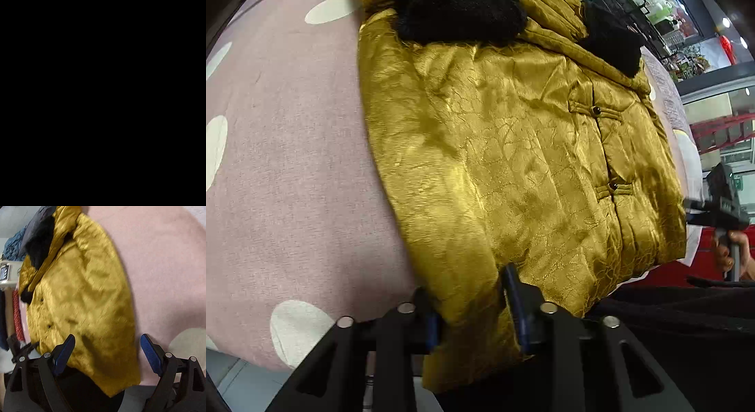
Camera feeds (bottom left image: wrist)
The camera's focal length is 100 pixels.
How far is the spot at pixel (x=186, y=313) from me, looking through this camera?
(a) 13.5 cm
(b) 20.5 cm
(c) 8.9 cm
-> (c)
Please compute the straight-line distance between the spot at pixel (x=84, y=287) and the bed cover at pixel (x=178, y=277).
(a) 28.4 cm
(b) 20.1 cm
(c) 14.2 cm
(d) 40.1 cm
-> (c)
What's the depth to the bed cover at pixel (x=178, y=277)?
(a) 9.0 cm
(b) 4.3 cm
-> (a)
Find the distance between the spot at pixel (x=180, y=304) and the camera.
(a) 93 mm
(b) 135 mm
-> (a)
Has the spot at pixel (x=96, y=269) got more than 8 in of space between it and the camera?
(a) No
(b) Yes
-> (a)
